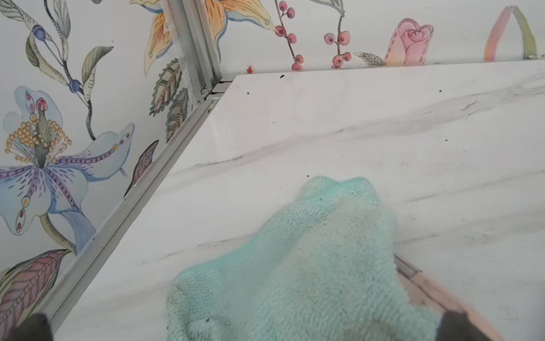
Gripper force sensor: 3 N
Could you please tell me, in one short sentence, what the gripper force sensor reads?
The gripper force sensor reads 3 N.
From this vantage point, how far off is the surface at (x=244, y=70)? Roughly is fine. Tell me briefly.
It's roughly 22 inches from the lens.
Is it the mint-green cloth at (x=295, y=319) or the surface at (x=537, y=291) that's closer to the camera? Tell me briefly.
That would be the mint-green cloth at (x=295, y=319).
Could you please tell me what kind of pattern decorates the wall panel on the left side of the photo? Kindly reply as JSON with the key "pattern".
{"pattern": "floral"}
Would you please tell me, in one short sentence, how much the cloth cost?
I'm afraid the photo can't show what the cloth cost.
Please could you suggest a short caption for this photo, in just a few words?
Cloth on a marble-look surface
